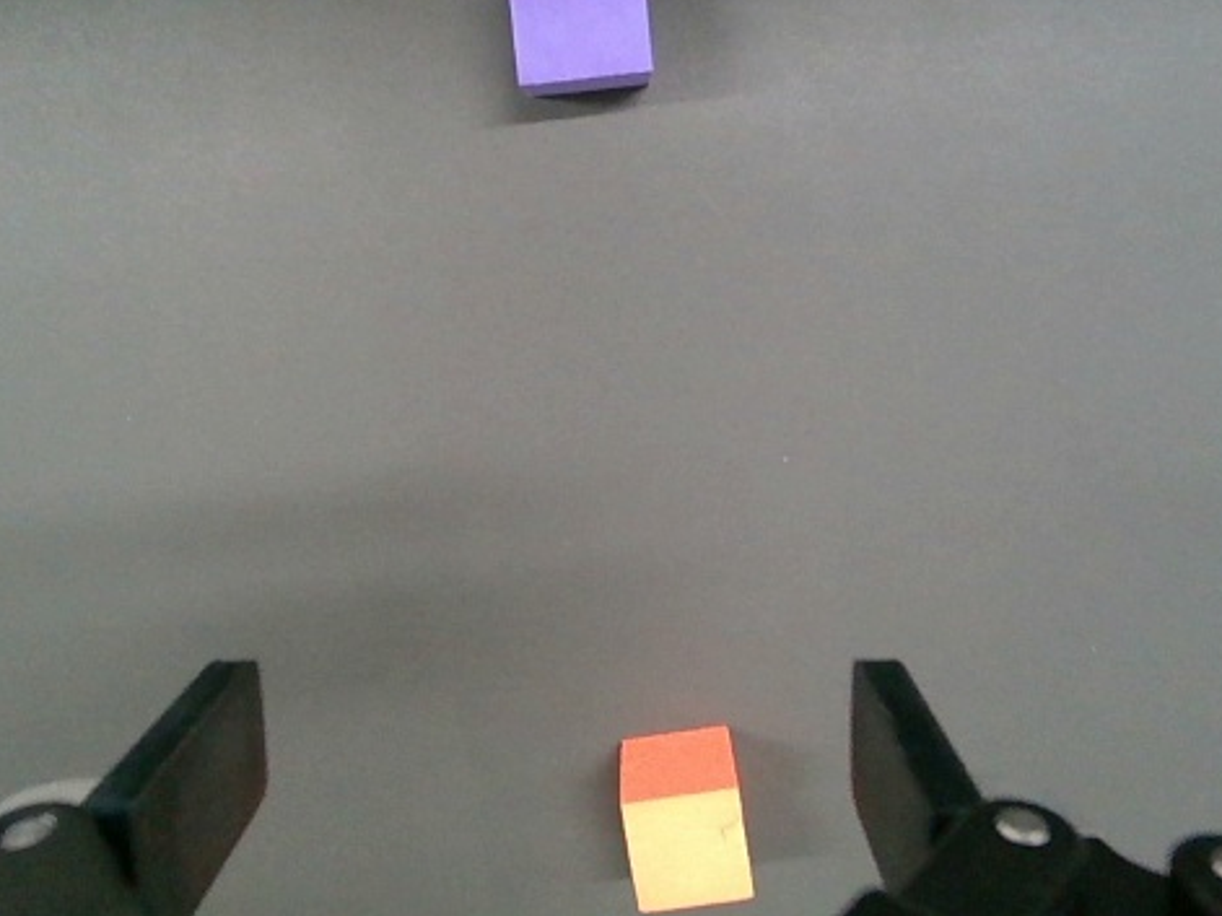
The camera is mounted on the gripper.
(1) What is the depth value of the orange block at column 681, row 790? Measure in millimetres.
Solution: 521 mm
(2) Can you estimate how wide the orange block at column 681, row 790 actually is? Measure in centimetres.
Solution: 5.9 cm
